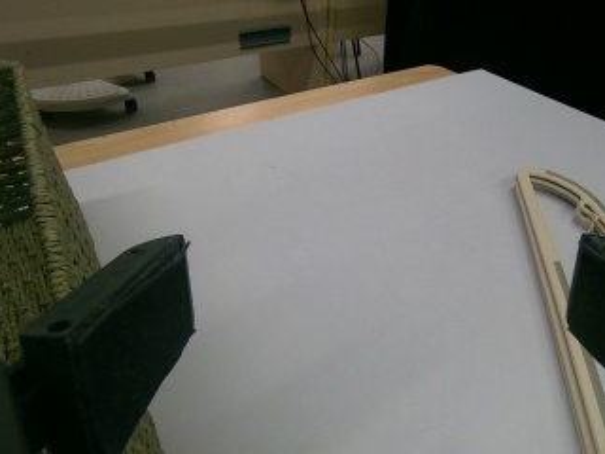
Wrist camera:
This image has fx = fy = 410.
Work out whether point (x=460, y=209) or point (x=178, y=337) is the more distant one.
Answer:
It's point (x=460, y=209).
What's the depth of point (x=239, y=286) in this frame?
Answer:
Roughly 300 mm.
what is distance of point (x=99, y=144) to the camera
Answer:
About 482 mm from the camera.
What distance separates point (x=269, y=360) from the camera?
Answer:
I'd say 255 mm.
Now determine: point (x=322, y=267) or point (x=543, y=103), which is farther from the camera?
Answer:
It's point (x=543, y=103).
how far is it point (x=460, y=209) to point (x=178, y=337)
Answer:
I get 332 mm.
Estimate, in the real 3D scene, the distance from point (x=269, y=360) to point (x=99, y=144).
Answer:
About 354 mm, straight-line.
